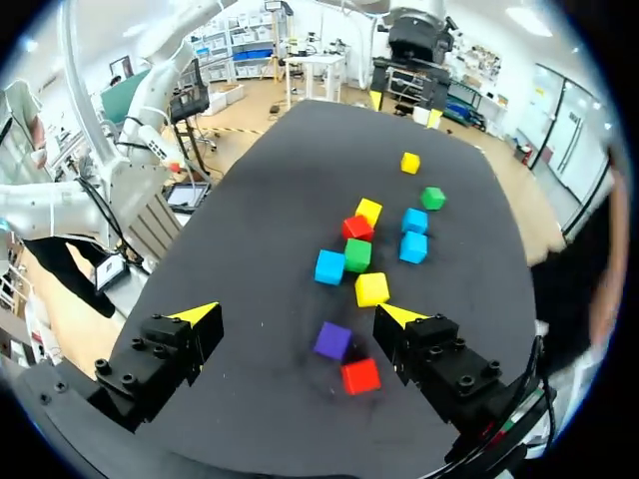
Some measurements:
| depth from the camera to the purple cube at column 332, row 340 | 18.9 centimetres. |
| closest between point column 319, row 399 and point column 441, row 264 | Point column 319, row 399. |
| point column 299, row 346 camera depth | 21.2 centimetres. |
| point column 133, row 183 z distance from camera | 37.8 centimetres. |
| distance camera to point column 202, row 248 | 28.6 centimetres. |
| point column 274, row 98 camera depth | 263.0 centimetres. |
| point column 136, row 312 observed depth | 21.7 centimetres. |
